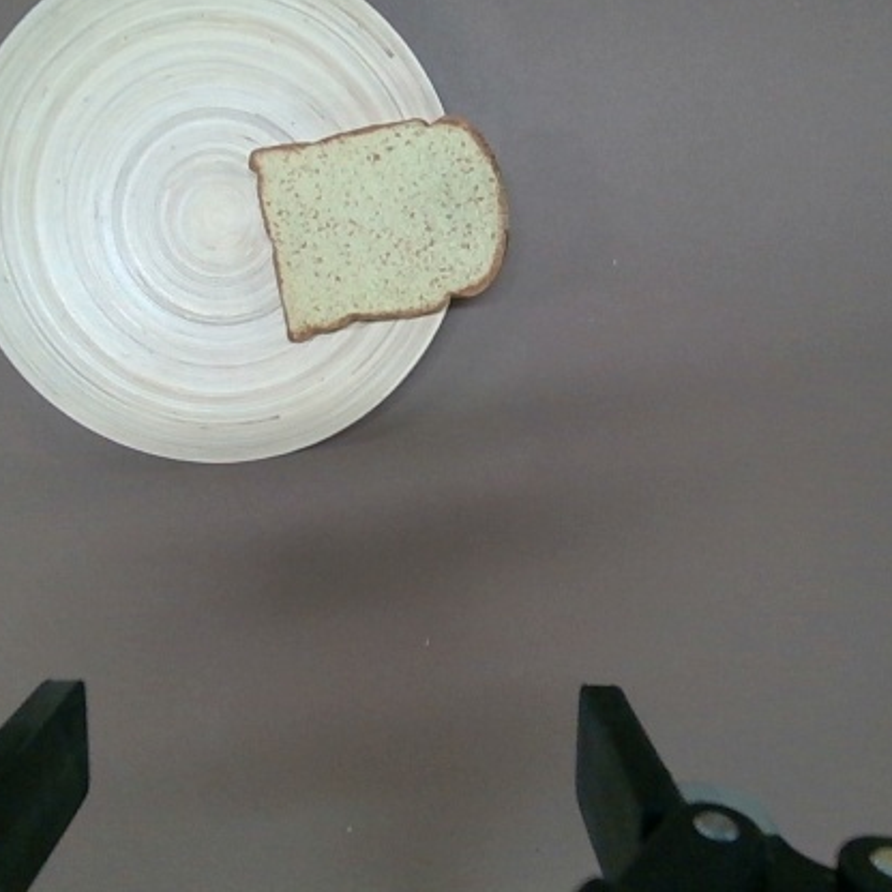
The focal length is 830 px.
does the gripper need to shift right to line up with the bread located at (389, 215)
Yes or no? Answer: Yes.
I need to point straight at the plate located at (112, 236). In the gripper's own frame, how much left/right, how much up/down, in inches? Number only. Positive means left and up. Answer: (6.5, 4.9)
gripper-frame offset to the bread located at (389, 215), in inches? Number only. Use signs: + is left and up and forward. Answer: (-0.4, 5.2, 13.1)
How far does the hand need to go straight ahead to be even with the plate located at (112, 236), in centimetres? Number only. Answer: 37.1
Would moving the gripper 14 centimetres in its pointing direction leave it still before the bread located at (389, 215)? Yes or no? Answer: Yes.
